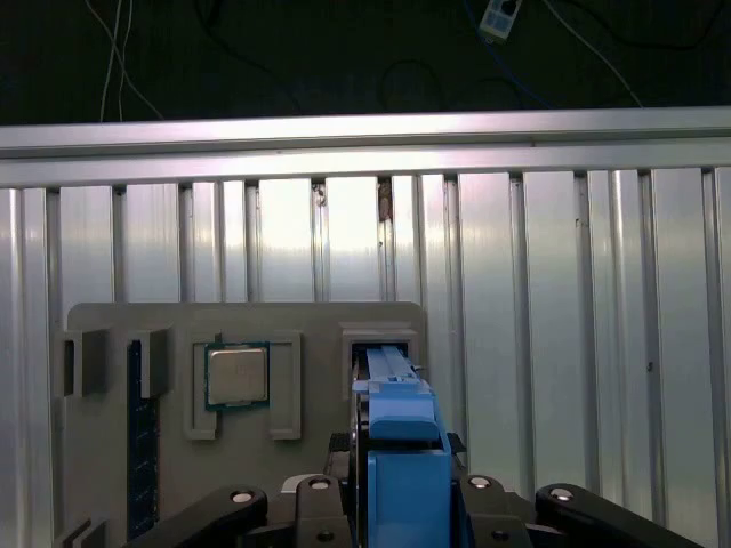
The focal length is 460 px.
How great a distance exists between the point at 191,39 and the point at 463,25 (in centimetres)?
67.8

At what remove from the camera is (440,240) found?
10.82 inches

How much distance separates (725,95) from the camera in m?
1.147

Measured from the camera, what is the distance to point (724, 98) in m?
1.146

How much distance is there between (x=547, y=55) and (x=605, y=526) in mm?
1273

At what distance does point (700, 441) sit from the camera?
0.274 m

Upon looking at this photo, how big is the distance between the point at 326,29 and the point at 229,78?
0.270 m

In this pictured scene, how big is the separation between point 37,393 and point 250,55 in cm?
105.6

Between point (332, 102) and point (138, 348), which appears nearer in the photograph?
point (138, 348)

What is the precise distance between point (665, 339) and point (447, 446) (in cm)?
22.6

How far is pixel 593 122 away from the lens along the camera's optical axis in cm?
27.4

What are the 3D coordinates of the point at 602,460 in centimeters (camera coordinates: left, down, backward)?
(-14.6, 11.0, -27.3)

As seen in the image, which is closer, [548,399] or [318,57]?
[548,399]

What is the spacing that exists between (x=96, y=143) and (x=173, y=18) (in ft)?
3.500

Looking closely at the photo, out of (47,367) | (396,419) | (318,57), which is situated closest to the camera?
(396,419)

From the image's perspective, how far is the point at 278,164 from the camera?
10.76 inches

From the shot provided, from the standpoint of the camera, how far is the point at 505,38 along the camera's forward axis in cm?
112.7

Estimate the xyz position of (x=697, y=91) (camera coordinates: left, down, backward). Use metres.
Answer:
(-0.854, -0.478, -1.144)

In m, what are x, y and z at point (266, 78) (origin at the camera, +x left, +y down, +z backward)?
(0.238, -0.498, -1.117)

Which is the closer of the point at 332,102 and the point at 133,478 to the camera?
the point at 133,478

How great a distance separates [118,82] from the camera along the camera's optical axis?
3.663 feet

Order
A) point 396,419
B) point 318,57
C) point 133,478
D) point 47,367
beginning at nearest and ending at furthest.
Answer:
point 396,419
point 133,478
point 47,367
point 318,57

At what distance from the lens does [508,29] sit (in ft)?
3.671
